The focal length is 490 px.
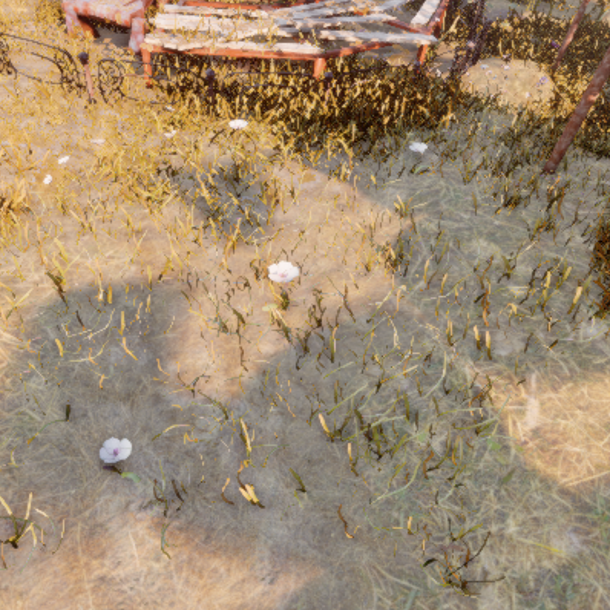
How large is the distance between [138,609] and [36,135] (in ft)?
22.6

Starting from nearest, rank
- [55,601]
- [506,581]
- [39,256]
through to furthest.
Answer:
[55,601]
[506,581]
[39,256]

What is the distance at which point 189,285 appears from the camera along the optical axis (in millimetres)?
5060

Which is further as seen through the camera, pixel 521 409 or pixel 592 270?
pixel 592 270

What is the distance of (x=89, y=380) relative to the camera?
4.50 metres

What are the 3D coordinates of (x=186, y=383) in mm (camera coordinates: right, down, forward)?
(-1147, 766, 4660)

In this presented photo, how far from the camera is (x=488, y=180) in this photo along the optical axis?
6.69 meters

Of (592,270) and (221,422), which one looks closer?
(221,422)

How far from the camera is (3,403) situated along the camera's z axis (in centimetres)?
415

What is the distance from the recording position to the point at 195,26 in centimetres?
927

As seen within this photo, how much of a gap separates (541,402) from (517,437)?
0.48m

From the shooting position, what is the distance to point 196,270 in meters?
5.67

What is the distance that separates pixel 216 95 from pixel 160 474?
634cm

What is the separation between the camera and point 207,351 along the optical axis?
4.57 meters

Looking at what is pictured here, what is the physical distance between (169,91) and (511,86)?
8.09 m

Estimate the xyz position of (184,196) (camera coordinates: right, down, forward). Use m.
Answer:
(-1.60, -1.42, 6.54)

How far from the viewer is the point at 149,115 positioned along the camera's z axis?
27.3ft

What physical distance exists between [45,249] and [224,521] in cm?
370

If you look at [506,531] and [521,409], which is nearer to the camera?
[506,531]

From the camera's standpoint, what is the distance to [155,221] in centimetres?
556

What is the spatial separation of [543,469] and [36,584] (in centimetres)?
394

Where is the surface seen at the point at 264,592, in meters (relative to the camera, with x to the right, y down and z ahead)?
(-0.29, 2.02, 3.35)

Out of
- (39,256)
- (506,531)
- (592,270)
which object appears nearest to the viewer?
(506,531)
